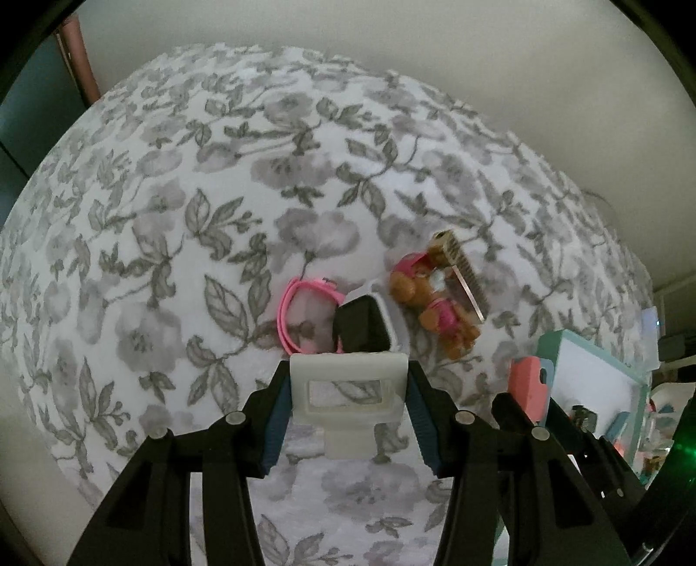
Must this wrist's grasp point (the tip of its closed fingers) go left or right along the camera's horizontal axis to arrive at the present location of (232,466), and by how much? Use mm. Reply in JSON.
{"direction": "left", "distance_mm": 29}

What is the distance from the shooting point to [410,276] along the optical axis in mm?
175

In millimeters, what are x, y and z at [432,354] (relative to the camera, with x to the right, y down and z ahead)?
(64, 42, 193)

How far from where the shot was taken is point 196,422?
0.156m

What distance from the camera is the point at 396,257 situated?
0.211 meters

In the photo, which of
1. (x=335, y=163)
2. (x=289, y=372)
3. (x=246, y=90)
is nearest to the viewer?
(x=289, y=372)

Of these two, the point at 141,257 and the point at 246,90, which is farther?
the point at 246,90

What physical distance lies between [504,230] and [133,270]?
357 millimetres

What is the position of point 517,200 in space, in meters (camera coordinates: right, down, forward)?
(0.201, -0.115, 0.253)

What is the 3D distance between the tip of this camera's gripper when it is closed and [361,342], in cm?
2.6

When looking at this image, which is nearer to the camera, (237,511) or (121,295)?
(237,511)

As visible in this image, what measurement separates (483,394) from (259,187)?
0.852 feet

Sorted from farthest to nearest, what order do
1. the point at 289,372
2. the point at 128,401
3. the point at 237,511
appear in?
the point at 128,401 > the point at 289,372 > the point at 237,511

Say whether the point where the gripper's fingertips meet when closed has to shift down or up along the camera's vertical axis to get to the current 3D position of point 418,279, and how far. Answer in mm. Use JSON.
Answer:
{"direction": "up", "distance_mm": 48}

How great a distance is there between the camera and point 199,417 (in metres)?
0.158

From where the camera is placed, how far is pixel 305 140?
237 millimetres

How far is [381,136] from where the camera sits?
0.250 metres

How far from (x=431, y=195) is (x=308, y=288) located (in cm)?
14.8

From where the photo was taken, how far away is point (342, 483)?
158 mm

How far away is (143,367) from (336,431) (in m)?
0.158

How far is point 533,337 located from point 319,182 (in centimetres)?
24.7

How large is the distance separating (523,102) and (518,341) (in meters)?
0.373

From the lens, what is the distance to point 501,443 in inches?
2.55

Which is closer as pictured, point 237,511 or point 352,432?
point 237,511

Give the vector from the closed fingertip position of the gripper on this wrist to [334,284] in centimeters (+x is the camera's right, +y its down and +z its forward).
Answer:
(-0.8, -4.4, 5.2)

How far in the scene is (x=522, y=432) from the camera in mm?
112

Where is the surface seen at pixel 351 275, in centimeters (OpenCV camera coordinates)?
(0.4, -1.7, 20.2)
